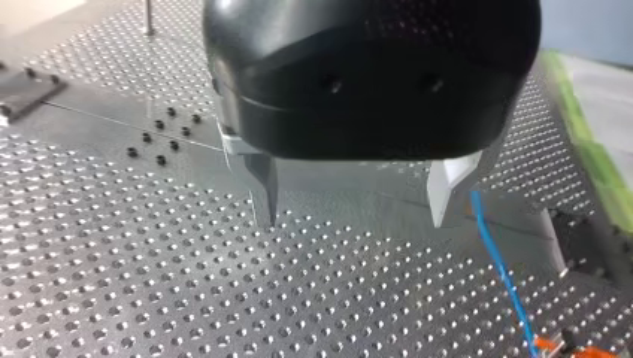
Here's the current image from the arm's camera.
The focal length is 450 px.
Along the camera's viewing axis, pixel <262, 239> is 40.6cm out.
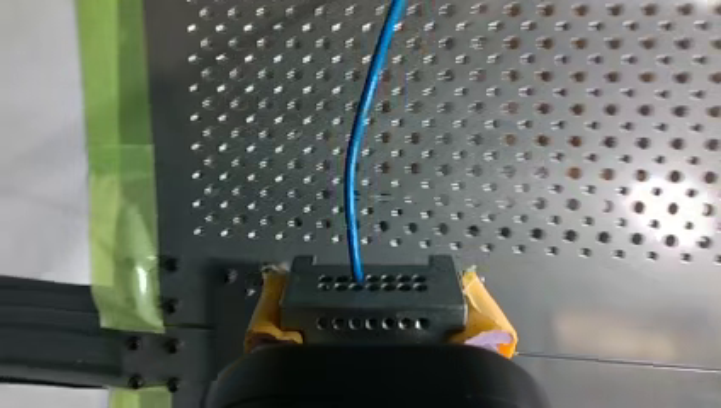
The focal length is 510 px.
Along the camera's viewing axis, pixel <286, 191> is 35.0cm out.
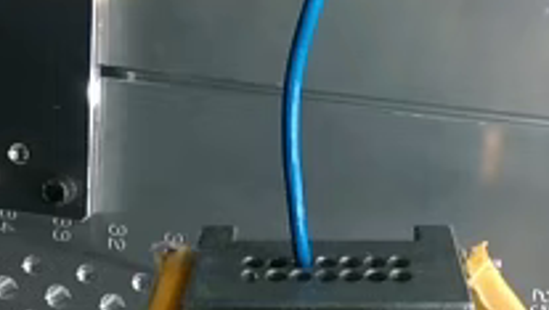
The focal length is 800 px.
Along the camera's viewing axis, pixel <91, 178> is 26.7cm out.
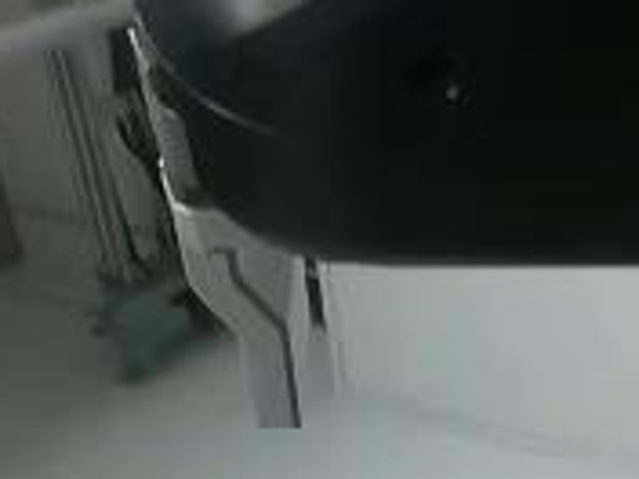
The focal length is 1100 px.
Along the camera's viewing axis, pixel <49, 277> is 256.1cm out.
